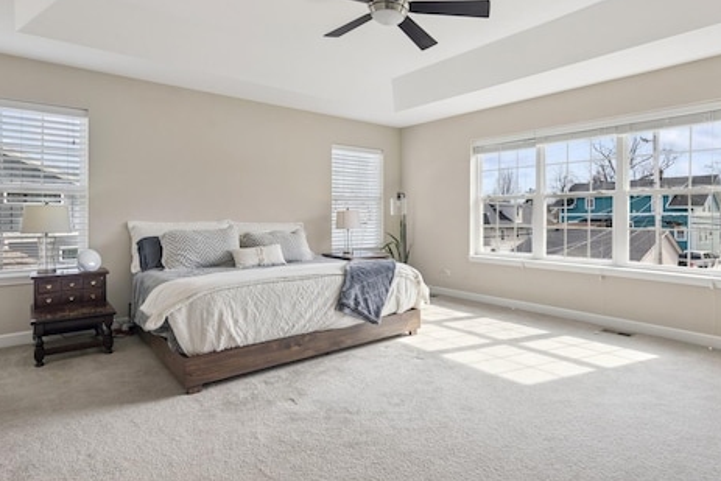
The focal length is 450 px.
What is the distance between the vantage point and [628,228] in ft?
14.5

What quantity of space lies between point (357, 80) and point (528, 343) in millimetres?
3495

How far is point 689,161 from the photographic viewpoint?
12.8 ft

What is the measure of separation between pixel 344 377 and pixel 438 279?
3460 mm

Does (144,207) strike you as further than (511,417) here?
Yes

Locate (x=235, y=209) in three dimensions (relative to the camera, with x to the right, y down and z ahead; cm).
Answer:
(-145, -39, 562)

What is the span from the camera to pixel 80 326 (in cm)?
414

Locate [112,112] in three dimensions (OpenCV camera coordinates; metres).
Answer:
(-2.44, -1.29, 4.80)

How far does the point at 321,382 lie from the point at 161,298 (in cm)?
126

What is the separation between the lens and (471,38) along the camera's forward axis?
4105mm

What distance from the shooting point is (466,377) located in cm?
327

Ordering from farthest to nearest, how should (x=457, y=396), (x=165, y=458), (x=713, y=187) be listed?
1. (x=713, y=187)
2. (x=457, y=396)
3. (x=165, y=458)

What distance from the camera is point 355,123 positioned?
6.57m

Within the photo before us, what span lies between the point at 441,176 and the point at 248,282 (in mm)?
3769

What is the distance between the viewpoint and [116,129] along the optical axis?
483 centimetres

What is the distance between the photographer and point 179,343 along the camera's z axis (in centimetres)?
323

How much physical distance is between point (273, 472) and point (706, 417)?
244 cm

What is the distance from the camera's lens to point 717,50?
341 cm

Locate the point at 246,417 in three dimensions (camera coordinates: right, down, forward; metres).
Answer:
(-0.65, 1.04, 2.82)

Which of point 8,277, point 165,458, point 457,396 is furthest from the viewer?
point 8,277

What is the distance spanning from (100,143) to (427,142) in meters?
4.03

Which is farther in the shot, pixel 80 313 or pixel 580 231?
pixel 580 231

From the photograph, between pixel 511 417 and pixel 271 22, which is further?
pixel 271 22
